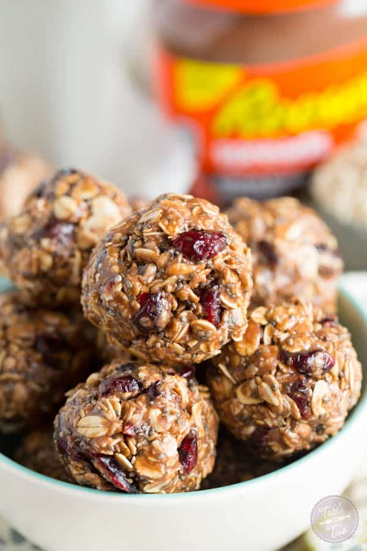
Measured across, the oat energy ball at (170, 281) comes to 4 cm.
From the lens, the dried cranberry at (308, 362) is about 25 cm away.
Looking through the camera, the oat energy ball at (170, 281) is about 24 cm away.
